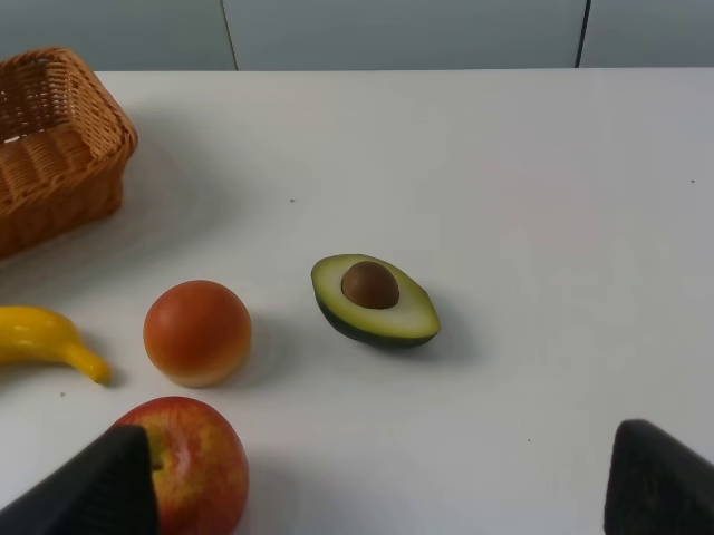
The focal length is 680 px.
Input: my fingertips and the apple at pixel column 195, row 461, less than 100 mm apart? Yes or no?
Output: No.
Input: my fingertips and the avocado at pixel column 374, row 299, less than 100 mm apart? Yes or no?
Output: No.
